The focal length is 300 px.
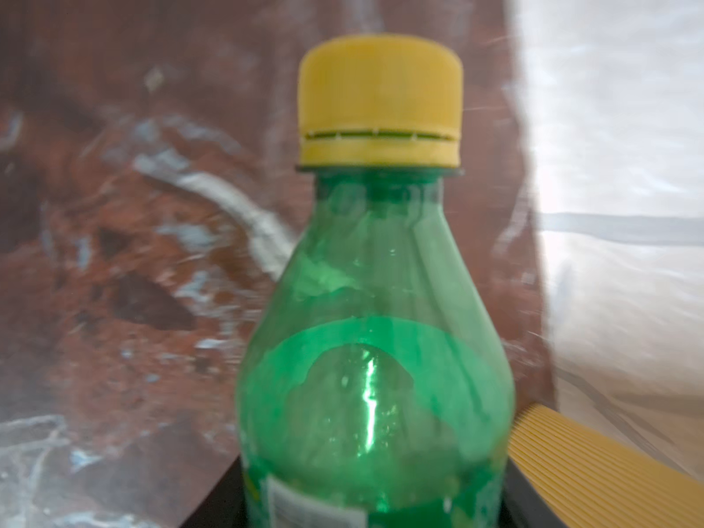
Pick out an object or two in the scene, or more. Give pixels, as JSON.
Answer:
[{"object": "green bottle", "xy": [372, 365]}]

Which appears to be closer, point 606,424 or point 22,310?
point 22,310

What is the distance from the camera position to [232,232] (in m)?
0.12

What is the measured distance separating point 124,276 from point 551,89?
0.911ft

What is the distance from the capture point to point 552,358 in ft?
0.98

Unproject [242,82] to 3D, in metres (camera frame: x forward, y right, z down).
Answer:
(0.108, -0.038, -0.060)

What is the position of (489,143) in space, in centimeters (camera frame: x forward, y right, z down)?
(18.5, 9.0, -7.3)

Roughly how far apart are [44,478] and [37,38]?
0.12 meters

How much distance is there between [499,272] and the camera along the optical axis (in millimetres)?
217

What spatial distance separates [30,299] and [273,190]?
0.251ft

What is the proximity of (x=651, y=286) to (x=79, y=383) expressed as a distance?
35.8cm

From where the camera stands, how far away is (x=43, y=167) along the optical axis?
3.45 inches

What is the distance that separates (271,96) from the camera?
114 millimetres

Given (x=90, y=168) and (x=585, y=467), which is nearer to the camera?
(x=90, y=168)

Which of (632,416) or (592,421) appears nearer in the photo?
(632,416)

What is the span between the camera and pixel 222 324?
120mm

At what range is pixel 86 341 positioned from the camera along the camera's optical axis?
9.9cm

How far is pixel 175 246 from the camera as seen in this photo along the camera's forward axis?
0.351 ft
